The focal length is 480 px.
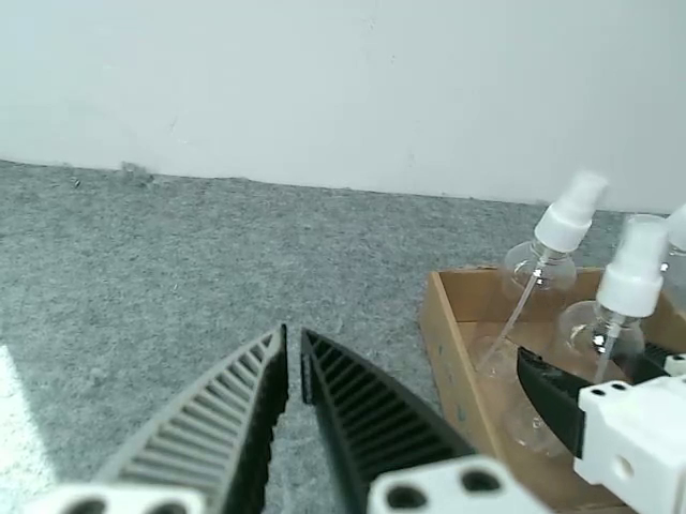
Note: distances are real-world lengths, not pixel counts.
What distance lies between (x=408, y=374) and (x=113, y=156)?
33.5 cm

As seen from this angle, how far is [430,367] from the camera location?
0.313m

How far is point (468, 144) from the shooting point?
44.2cm

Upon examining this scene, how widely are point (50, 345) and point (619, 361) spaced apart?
1.034 ft

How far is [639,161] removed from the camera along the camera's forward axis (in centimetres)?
45.2

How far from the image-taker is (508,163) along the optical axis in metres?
0.454

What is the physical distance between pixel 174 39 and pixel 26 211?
0.184 meters

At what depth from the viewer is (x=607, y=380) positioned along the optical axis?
0.745 feet

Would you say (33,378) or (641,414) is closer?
(641,414)

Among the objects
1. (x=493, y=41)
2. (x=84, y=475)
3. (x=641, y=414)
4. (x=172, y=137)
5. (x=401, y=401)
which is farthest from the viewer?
(x=172, y=137)

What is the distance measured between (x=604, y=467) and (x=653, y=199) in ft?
1.242

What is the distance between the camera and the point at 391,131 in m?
0.434

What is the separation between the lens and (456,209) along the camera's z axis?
0.456 metres

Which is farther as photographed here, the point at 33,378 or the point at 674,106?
the point at 674,106

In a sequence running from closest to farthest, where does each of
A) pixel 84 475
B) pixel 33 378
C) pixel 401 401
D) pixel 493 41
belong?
pixel 401 401
pixel 84 475
pixel 33 378
pixel 493 41

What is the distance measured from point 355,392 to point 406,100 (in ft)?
1.178

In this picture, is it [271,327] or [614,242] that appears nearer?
[271,327]

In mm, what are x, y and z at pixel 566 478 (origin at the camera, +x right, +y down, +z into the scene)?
(122, 120, 265)

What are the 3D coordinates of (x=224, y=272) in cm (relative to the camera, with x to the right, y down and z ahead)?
(-8.9, 1.0, 36.3)

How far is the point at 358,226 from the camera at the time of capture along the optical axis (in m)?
0.422

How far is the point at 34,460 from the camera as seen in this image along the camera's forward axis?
245 millimetres

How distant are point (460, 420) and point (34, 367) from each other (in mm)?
247

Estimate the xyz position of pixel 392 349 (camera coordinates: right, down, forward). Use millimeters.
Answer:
(33, 60, 320)
